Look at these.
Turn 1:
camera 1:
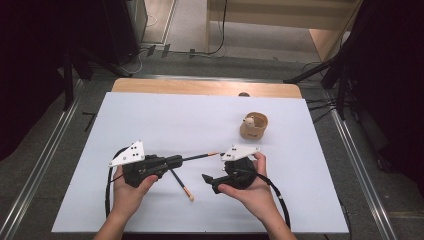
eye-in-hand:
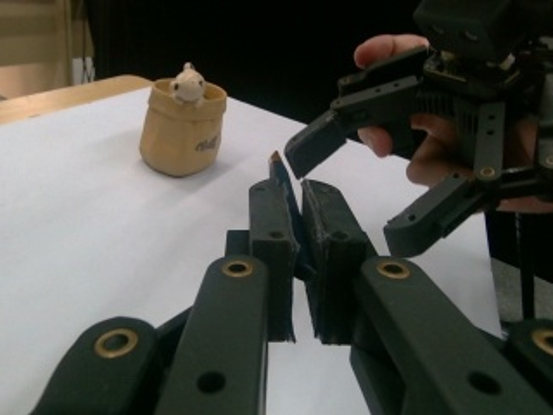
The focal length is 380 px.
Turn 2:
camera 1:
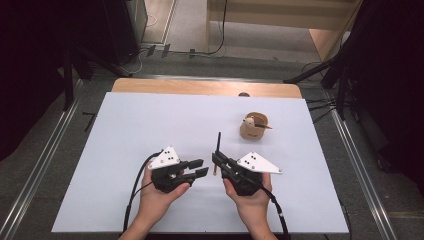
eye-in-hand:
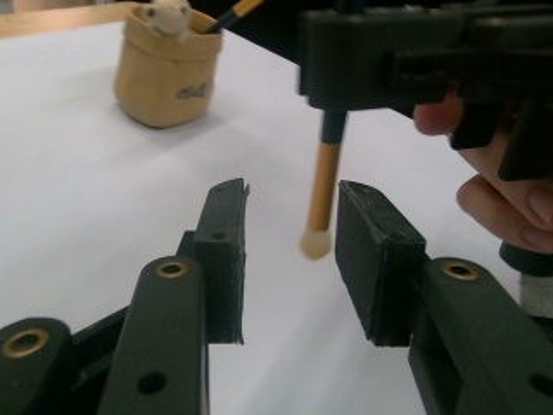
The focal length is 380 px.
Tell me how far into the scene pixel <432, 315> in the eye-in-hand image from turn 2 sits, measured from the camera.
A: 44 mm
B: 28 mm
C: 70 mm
C: 70 mm
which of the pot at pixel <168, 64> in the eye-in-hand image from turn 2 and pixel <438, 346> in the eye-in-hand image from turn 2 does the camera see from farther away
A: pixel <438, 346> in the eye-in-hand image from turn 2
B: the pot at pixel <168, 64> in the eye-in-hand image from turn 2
B: the pot at pixel <168, 64> in the eye-in-hand image from turn 2
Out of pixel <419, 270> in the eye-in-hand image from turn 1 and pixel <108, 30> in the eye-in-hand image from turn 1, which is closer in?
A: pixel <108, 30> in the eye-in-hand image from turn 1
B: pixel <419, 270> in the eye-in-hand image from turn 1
B: pixel <419, 270> in the eye-in-hand image from turn 1
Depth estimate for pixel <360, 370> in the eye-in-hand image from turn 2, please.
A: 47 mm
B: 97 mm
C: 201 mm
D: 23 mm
C: 201 mm
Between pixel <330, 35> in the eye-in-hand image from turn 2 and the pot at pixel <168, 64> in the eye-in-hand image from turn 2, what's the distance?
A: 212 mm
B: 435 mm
A: 212 mm
